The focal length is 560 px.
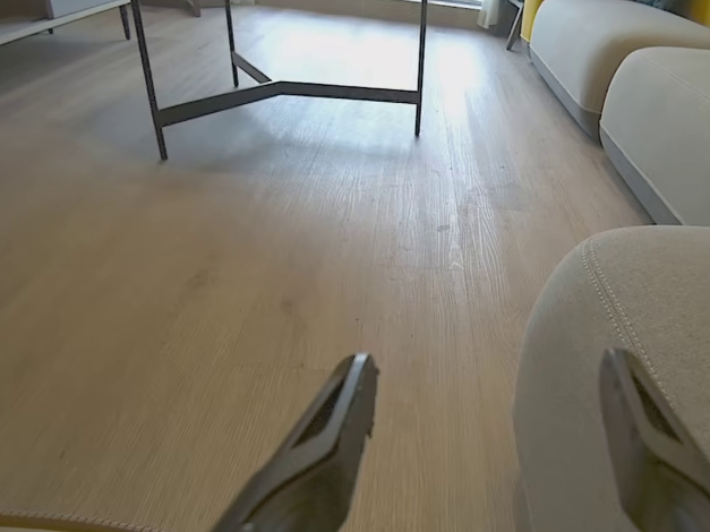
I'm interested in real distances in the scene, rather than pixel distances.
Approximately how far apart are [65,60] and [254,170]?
1.292 metres

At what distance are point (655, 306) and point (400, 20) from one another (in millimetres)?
3422

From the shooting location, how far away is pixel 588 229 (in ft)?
3.910

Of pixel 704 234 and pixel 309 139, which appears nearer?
pixel 704 234

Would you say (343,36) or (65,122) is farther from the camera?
(343,36)

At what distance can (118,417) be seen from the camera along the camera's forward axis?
0.781 m

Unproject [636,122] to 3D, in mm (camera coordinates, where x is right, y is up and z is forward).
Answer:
(663, 344, 1241)

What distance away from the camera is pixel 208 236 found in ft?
3.901

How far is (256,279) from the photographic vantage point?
1054 mm

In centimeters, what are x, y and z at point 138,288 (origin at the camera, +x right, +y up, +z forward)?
(-35.2, -3.8, 103.9)

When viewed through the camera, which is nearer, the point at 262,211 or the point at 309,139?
the point at 262,211

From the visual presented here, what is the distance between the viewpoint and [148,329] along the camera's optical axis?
936 millimetres

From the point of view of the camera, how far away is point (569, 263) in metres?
0.472

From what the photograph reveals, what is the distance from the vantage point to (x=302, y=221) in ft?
4.056

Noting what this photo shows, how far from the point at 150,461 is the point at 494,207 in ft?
2.855

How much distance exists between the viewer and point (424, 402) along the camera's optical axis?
0.770 meters

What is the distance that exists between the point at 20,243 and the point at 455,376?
33.60 inches

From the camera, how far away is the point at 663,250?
1.314 feet

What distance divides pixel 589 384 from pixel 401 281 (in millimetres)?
676

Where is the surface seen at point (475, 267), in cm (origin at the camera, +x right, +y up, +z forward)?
(22.8, -0.4, 106.2)

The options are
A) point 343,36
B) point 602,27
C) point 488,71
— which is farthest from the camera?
point 343,36

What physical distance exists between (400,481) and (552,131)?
1.422m

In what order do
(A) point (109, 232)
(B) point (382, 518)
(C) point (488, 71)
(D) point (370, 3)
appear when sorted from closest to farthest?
1. (B) point (382, 518)
2. (A) point (109, 232)
3. (C) point (488, 71)
4. (D) point (370, 3)
